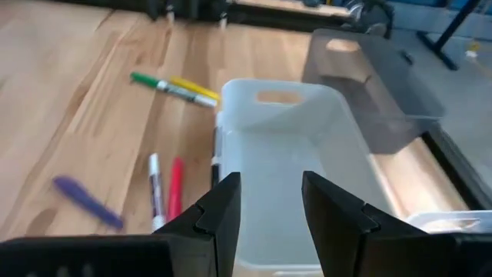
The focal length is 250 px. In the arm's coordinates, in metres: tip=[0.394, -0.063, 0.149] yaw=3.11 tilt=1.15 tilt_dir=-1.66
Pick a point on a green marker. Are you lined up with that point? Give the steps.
Green marker: pixel (164, 85)
Where the gripper would land if it went straight down: below the image
Gap right in the image ≈ -0.121 m
Gap up in the image ≈ 0.242 m
Image right, in the arm's axes = (cos(yaw), sin(yaw)) = (cos(3.11), sin(3.11)) = (-1.000, 0.032)
Image up, in the arm's axes = (-sin(yaw), cos(yaw)) = (-0.032, -1.000)
Move = gap right × image right + gap up × image up = -0.121 × (-1.000, 0.032) + 0.242 × (-0.032, -1.000) = (0.113, -0.246) m
Goal = tip + move = (0.394, -0.063) + (0.113, -0.246) = (0.507, -0.309) m
Length of the move = √(0.113² + (-0.246)²) = 0.271 m
Lined up (within 0.02 m)? 0.271 ≥ 0.02, so no
